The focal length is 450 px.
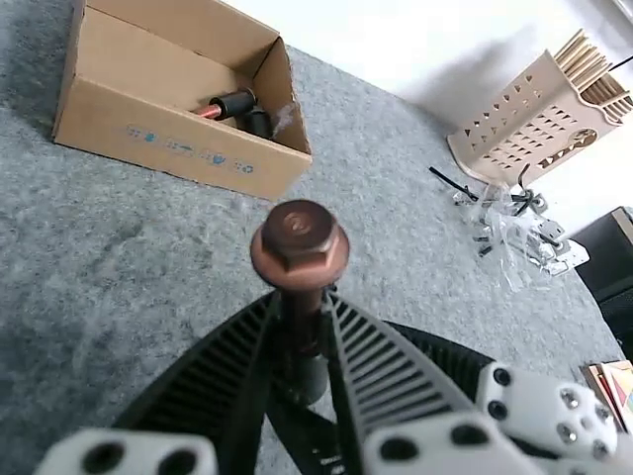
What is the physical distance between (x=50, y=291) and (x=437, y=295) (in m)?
0.299

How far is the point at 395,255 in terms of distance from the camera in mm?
393

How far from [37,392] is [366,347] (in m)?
0.160

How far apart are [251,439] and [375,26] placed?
51.3 centimetres

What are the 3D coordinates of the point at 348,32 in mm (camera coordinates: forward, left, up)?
(509, -35, 234)

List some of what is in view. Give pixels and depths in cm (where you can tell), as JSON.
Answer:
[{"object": "black wire", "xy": [449, 181]}, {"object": "pale slotted holder", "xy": [529, 123], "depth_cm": 54.1}, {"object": "copper-coloured bolt", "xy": [299, 246], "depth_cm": 9.6}]

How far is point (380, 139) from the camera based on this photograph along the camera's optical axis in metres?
0.505

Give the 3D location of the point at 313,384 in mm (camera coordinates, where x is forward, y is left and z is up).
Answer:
(135, 2, -44)

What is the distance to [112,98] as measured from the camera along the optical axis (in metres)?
0.236

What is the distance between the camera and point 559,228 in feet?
1.902

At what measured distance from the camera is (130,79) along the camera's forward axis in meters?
0.319

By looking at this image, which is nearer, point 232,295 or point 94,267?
point 94,267

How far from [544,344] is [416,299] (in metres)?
0.182

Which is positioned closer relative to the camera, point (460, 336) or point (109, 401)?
point (109, 401)

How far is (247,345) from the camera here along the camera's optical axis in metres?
0.106

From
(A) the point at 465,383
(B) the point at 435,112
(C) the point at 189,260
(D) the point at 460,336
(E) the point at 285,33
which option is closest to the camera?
(A) the point at 465,383

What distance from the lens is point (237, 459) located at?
0.080 meters

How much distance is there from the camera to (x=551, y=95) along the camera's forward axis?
1.697ft
